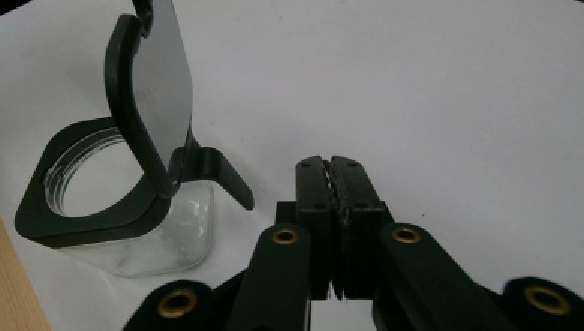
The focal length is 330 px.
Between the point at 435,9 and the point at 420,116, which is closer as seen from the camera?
the point at 420,116

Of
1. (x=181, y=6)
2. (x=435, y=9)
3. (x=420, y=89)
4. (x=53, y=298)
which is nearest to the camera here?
(x=53, y=298)

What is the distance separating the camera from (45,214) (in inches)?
6.32

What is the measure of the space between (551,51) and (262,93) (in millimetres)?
258

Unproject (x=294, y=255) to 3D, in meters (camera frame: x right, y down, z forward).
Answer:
(0.000, 0.018, 0.065)

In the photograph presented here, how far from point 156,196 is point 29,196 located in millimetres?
69

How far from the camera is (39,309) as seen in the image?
0.228 metres

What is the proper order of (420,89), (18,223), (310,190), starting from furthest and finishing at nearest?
1. (420,89)
2. (18,223)
3. (310,190)

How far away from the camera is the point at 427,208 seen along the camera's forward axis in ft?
0.719

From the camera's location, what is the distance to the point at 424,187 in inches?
8.97

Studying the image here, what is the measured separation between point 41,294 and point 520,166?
348mm

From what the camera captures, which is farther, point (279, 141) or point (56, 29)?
point (56, 29)

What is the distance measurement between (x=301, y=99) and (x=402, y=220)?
136 millimetres

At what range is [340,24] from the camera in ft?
1.103

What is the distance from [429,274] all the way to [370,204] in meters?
0.022

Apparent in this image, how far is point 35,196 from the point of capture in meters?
0.168

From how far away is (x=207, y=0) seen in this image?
398 mm

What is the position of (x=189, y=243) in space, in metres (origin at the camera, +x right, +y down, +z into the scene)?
(-0.071, 0.054, 0.229)

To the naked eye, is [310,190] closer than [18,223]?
Yes

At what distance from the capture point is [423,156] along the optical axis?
0.790 ft

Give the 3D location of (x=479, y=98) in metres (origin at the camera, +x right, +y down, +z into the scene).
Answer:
(0.154, -0.055, 0.262)

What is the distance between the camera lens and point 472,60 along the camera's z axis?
0.284 m

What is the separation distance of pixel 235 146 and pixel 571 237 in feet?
0.788
